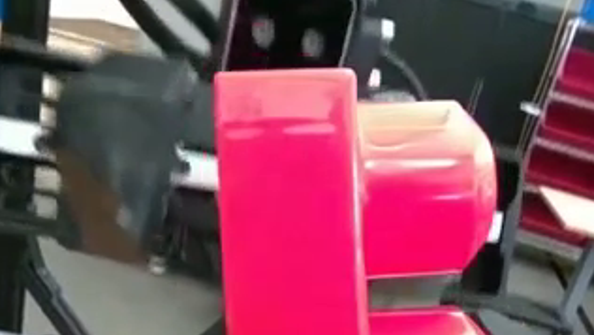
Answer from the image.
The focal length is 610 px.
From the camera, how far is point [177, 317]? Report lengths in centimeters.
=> Approximately 269.1 cm.
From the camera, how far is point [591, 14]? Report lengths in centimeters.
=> Approximately 429.1 cm.
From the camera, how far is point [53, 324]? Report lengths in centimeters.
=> Approximately 69.7 cm.
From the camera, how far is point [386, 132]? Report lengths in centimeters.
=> Approximately 9.0 cm.
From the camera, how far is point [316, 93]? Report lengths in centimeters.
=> Approximately 8.1 cm.
